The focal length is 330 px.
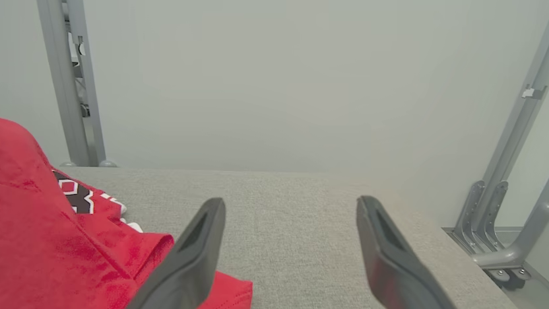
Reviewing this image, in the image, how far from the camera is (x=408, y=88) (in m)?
0.728

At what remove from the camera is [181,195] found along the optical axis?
0.398 meters

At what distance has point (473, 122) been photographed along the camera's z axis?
30.84 inches

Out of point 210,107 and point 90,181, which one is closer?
point 90,181

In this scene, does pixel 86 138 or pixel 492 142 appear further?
pixel 492 142

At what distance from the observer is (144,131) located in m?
0.710

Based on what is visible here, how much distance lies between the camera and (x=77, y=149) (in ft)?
2.317

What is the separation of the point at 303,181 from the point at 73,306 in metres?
0.327

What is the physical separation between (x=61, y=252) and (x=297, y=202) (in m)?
0.262

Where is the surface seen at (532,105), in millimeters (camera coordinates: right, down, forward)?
(633, -121, 766)

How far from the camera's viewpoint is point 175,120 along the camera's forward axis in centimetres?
70.6

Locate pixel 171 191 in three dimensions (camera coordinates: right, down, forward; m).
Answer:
(-0.127, 0.046, 0.406)

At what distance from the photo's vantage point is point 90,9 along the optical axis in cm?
59.6

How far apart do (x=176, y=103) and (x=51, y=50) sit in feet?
0.798

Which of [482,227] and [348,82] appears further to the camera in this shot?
[482,227]

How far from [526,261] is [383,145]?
1.552ft

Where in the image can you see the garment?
(16, 231)

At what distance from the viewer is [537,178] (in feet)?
2.597
